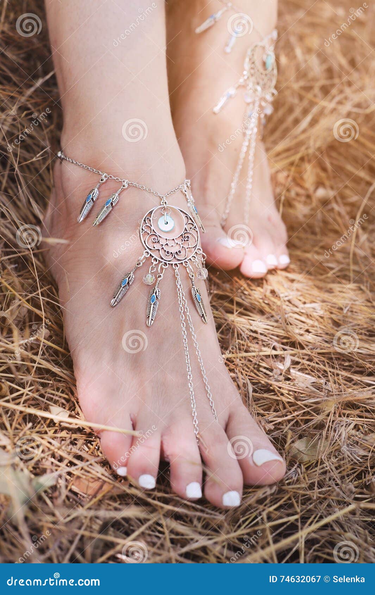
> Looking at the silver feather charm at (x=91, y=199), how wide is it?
0.6 centimetres.
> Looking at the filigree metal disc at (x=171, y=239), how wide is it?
3.5 centimetres.
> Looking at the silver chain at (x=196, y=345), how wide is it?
0.2 centimetres.
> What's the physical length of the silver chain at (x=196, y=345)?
8.4 centimetres.
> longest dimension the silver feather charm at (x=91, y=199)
3.3 centimetres.
